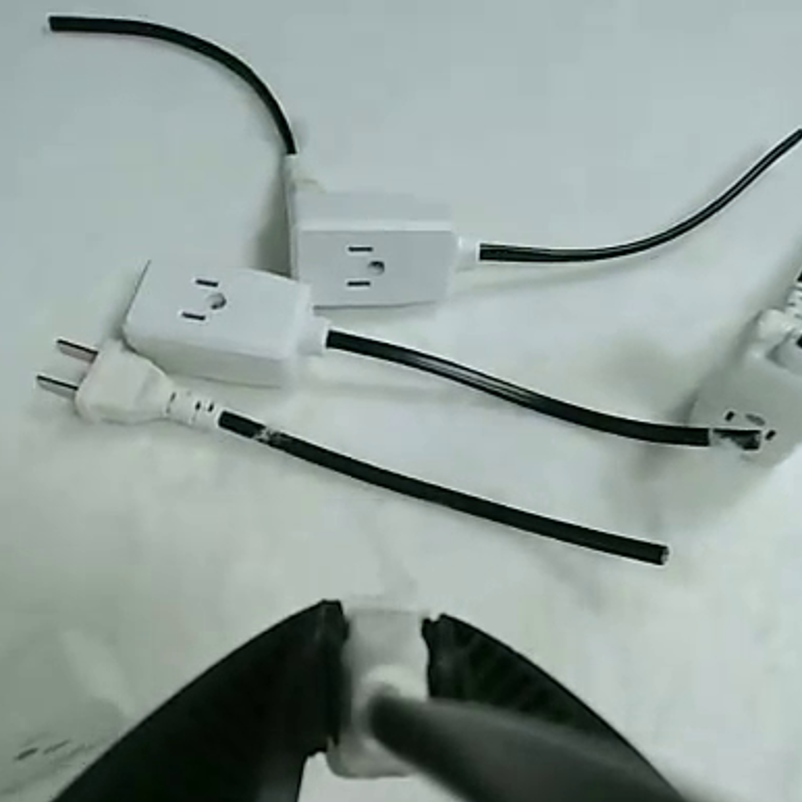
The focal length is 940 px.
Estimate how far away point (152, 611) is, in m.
0.25
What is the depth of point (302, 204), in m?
0.27
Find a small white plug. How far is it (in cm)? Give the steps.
Pixel: (221, 323)
Endpoints: (129, 310), (323, 337)
Size in pixels = sqrt((323 - 129)^2 + (337 - 310)^2) = 196 px
Physical size ≈ 5.4 cm
Depth = focal length * physical size / size in pixels = 940 * 5.4 / 196 = 25.9 cm
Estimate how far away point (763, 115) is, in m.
0.34
